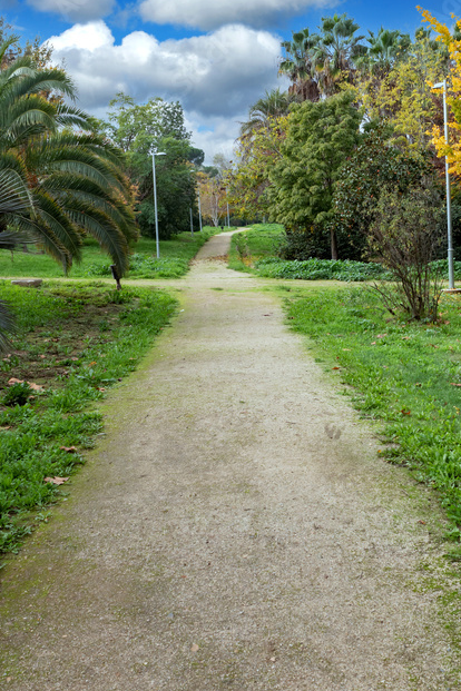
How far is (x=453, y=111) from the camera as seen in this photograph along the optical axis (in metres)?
14.0

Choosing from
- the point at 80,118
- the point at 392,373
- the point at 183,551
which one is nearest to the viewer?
the point at 183,551

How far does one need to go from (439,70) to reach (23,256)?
2132cm

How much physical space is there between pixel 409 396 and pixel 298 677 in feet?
13.3

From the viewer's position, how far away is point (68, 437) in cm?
558

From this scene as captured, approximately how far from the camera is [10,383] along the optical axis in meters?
7.62

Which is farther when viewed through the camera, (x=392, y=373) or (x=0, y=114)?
(x=0, y=114)

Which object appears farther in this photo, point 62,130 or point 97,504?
point 62,130

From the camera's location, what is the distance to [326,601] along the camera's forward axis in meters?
3.16

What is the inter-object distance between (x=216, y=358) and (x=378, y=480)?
14.5 feet

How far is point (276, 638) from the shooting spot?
2901 mm

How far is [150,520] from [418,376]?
4044 mm

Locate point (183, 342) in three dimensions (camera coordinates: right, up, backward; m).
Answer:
(-0.75, 0.06, -10.09)

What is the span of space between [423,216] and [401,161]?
1194 centimetres

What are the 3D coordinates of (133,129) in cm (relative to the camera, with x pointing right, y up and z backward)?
(-670, 1488, -4352)

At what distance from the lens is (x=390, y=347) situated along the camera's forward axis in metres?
8.81

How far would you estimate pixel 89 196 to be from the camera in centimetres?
1239

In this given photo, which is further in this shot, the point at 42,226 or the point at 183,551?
the point at 42,226

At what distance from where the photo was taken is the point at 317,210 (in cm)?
2551

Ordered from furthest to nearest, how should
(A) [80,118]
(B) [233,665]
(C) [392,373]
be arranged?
(A) [80,118], (C) [392,373], (B) [233,665]

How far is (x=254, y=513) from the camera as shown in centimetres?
412

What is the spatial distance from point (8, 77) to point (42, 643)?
11.1 meters

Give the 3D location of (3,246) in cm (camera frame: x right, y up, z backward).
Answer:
(-337, 148, -945)
